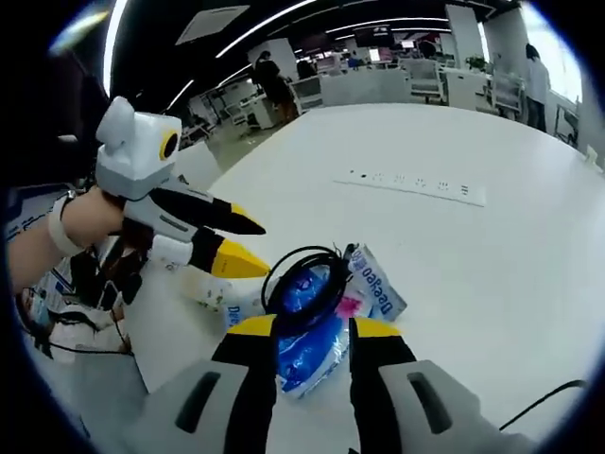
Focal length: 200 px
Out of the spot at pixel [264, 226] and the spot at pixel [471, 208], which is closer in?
the spot at pixel [471, 208]
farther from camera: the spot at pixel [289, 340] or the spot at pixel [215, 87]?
the spot at pixel [215, 87]
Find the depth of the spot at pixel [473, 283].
17.6 cm
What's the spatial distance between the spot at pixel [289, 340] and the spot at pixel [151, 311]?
37.0 cm
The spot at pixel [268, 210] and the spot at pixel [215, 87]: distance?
583.1 cm
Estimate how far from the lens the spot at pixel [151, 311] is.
31.1 cm
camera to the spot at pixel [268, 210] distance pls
39.9 cm
